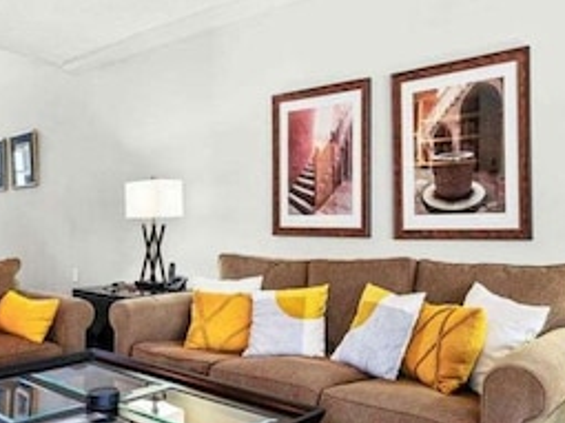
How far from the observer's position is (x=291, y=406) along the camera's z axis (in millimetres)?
1908

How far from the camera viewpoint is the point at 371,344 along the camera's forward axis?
2.48 meters

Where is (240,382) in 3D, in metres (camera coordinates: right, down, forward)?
(-0.18, 0.70, 2.52)

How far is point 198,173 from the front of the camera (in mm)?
4149

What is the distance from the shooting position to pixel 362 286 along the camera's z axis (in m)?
2.92

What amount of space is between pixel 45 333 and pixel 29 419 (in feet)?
4.42

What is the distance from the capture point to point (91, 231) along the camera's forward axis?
4988 mm

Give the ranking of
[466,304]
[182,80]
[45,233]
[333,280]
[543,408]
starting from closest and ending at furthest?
1. [543,408]
2. [466,304]
3. [333,280]
4. [182,80]
5. [45,233]

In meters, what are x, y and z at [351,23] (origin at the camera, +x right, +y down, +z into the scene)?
(0.36, -1.02, 3.41)

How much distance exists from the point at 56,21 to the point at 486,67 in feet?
9.51

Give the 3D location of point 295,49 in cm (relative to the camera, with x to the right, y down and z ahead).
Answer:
(6, -95, 366)

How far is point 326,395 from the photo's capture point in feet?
7.40

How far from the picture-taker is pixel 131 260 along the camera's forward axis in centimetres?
461

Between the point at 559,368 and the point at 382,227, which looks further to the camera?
the point at 382,227

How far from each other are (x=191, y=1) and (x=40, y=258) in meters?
2.93

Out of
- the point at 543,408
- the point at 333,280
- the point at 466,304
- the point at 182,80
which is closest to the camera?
the point at 543,408

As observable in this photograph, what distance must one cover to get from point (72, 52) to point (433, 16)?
3.09m

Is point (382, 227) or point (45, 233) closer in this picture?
point (382, 227)

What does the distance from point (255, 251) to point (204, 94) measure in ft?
3.73

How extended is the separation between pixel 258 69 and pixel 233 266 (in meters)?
1.25

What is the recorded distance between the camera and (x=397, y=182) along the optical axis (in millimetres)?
3205

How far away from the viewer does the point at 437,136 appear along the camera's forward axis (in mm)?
3076

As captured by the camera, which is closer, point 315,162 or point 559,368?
point 559,368
